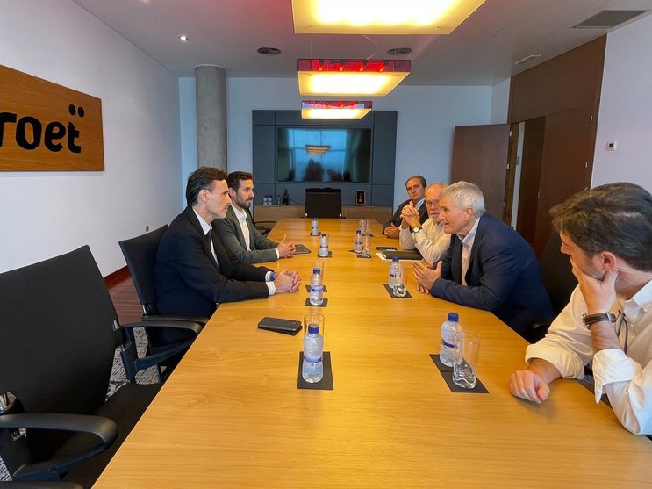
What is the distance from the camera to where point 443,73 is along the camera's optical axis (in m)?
6.75

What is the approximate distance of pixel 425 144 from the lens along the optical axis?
7.80 meters

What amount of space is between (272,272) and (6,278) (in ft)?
4.50

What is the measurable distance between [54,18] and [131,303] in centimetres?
264

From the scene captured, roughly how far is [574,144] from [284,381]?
5.62 meters

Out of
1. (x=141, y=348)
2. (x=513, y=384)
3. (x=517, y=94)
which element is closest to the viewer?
(x=513, y=384)

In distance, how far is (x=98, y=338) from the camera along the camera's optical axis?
1.49 meters

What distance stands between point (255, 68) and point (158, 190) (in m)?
2.36

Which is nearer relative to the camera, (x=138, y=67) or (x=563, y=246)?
(x=563, y=246)

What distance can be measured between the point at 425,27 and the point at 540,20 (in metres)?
3.63

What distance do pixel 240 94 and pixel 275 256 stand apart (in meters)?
5.20

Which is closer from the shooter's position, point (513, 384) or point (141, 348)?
point (513, 384)

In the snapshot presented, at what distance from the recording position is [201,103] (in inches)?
254

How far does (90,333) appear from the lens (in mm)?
1455

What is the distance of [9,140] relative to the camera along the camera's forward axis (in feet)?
10.1

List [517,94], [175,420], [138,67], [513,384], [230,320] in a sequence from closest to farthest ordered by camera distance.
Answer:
[175,420]
[513,384]
[230,320]
[138,67]
[517,94]

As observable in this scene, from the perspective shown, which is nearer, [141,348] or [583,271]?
[583,271]

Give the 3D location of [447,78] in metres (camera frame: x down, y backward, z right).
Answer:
(-2.66, -7.13, 1.94)

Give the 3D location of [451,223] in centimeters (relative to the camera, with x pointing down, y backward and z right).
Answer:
(-11, -234, 65)

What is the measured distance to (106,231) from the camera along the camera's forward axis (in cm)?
469

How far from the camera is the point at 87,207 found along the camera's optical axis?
4.24 metres

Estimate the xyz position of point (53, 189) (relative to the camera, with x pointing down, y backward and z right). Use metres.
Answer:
(-0.48, -3.68, -2.39)

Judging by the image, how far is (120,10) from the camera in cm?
415
